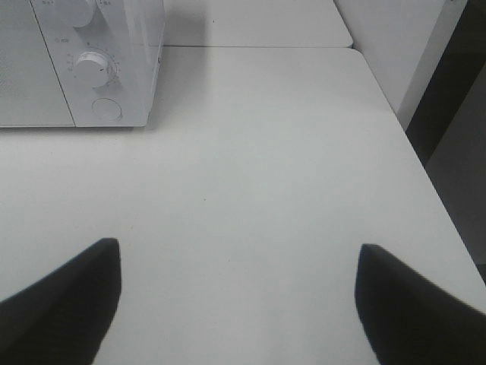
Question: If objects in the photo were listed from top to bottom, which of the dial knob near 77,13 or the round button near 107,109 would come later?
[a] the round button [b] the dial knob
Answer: [a]

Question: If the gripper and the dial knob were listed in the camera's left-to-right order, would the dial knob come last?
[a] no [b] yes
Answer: [a]

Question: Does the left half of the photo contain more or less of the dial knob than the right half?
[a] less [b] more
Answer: [b]

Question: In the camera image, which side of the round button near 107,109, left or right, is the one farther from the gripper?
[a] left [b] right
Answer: [a]

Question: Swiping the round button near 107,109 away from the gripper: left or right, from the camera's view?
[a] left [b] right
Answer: [a]

